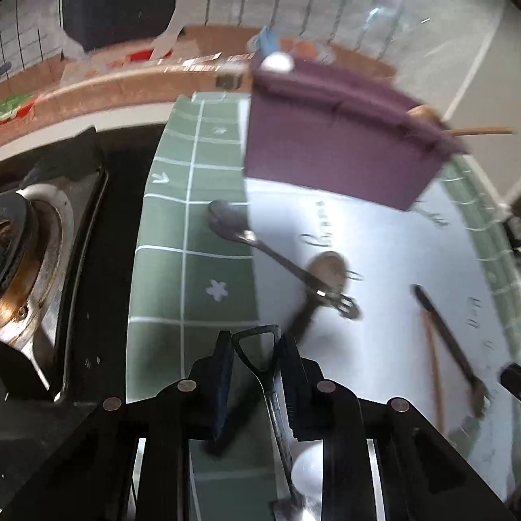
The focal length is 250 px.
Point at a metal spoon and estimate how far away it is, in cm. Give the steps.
Location: (228, 221)
Edge pixels: (208, 207), (358, 314)
Size in the image = √((358 - 208)² + (314 - 207)²) = 184 px
True size ≈ 13.8 cm
Depth = focal length · true size / size in the image = 250 · 13.8 / 184 = 18.8 cm
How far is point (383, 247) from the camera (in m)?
0.201
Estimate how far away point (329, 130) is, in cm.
15.9
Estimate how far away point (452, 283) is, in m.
0.198
